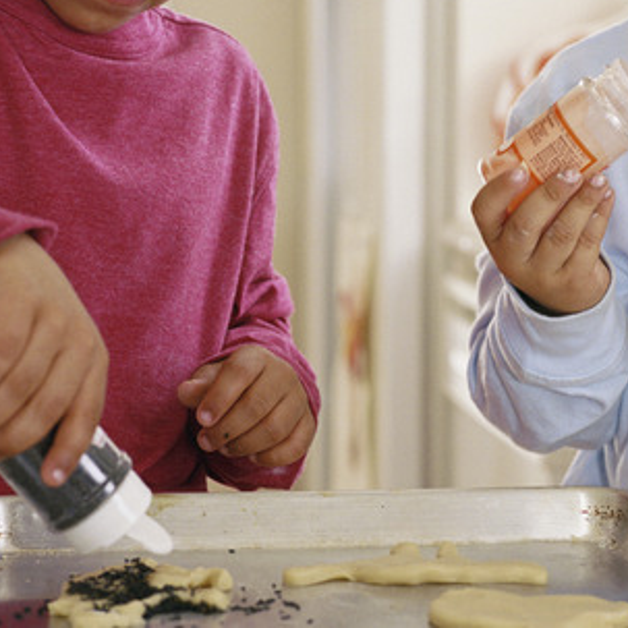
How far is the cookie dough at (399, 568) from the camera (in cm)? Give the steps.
Edge pixels: (283, 573), (546, 571)
Real span ≈ 14.0 cm
Span in pixels = √((546 − 283)² + (573 − 571)²) = 263 px
Focal length ≈ 1550 px
Depth = focal length × real span ÷ span in pixels = 1550 × 14.0 ÷ 263 = 82.5 cm
